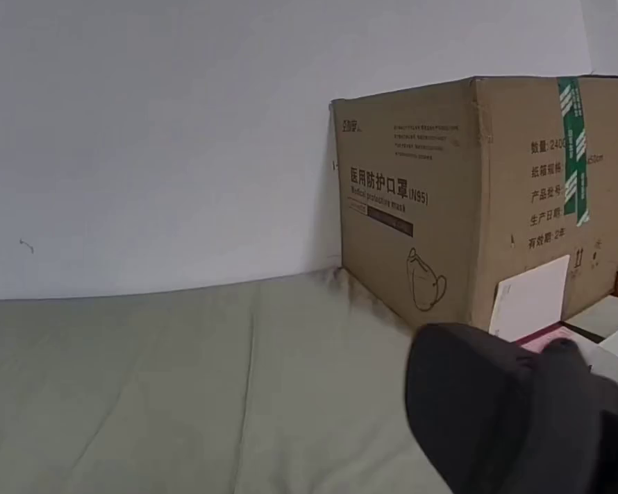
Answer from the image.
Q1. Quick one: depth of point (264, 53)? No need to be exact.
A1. 100 cm

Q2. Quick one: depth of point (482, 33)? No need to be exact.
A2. 121 cm

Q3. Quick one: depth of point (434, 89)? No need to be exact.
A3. 66 cm

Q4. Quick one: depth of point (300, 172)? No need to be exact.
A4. 113 cm

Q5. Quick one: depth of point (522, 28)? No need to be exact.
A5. 127 cm

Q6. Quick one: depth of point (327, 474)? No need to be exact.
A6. 49 cm

